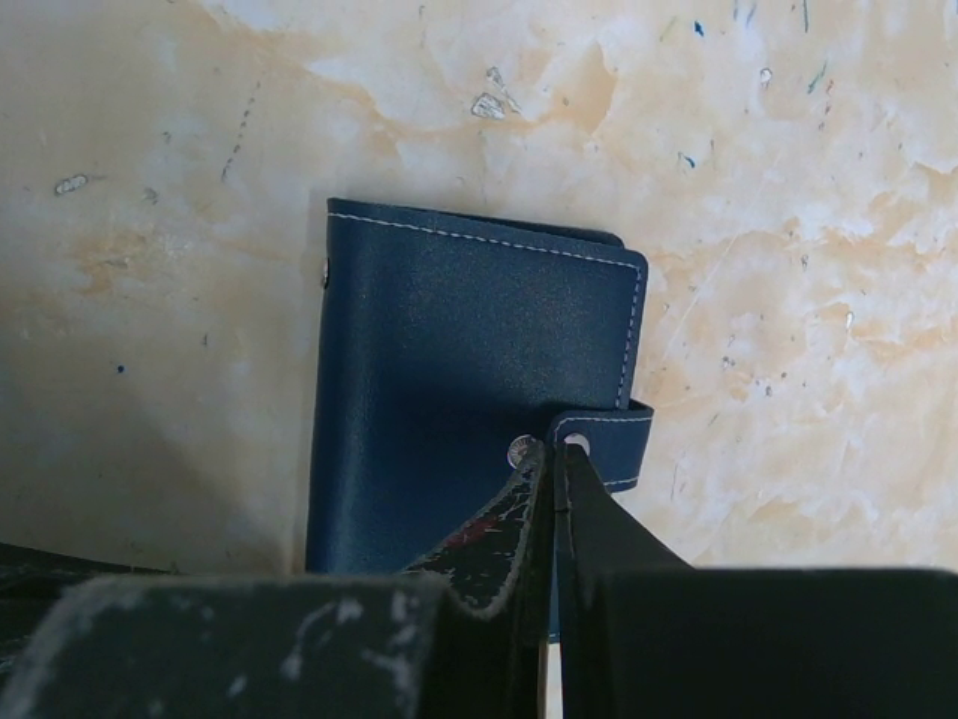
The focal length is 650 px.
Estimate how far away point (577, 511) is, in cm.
10.0
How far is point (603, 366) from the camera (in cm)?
16.3
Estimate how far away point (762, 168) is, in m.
0.19
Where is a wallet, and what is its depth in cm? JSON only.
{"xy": [479, 325], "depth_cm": 14.9}
